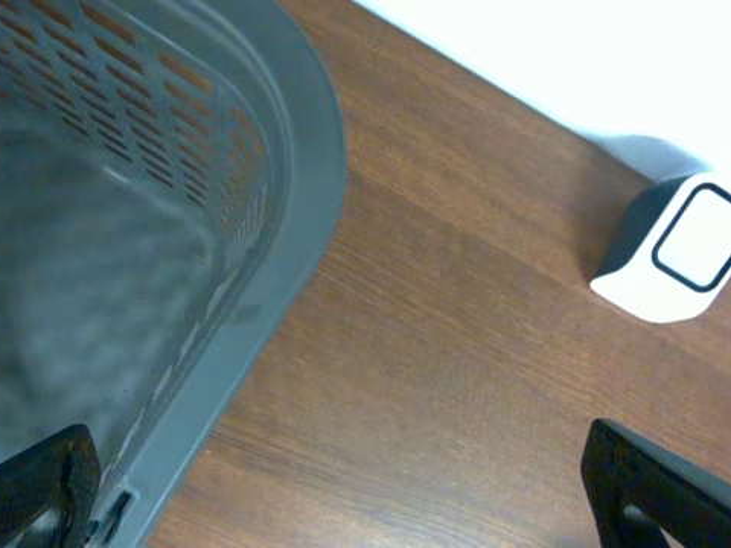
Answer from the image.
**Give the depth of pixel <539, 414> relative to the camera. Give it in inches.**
approximately 19.0 in

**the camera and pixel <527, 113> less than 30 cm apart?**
nope

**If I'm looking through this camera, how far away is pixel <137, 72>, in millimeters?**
approximately 220 mm

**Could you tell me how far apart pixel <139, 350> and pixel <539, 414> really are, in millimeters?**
approximately 370 mm

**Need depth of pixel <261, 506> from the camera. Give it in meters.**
approximately 0.418 m

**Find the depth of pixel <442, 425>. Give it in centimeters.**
approximately 46.1 cm

